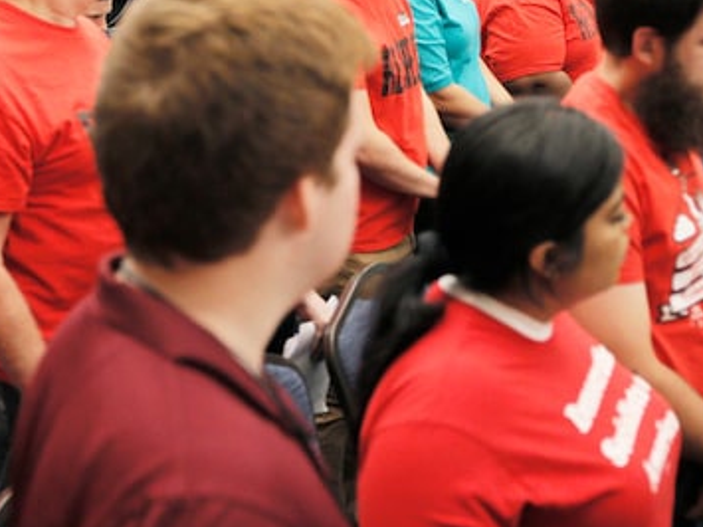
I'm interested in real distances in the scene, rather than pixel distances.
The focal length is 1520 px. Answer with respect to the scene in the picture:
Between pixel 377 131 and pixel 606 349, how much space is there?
1233mm

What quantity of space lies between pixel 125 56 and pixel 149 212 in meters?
0.12

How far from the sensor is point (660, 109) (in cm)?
208

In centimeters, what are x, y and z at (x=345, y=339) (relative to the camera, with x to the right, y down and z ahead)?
(-1, 12, 234)

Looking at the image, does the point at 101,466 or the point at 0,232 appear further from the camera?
the point at 0,232

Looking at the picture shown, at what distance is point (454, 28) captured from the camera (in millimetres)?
3575

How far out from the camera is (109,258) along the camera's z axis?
3.72ft

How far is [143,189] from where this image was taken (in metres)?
1.03

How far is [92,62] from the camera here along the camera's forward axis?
7.50 feet

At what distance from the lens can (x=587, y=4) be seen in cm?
426

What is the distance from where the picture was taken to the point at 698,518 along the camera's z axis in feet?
7.73

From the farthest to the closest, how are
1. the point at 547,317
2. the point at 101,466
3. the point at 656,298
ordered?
the point at 656,298, the point at 547,317, the point at 101,466

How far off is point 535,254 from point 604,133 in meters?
0.18

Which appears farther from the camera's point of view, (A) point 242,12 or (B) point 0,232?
(B) point 0,232

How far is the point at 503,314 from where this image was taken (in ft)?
4.97

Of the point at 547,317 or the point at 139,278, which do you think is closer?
the point at 139,278

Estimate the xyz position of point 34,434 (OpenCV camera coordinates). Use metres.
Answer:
(-0.23, 0.12, 1.07)

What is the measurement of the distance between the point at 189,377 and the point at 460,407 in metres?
0.49

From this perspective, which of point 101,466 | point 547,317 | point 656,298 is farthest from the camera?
point 656,298

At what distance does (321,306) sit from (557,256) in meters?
1.42

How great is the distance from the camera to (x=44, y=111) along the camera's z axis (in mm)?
2161

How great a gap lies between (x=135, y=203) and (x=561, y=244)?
1.98 ft

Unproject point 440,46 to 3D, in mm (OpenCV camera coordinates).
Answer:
(203, -498, 3525)
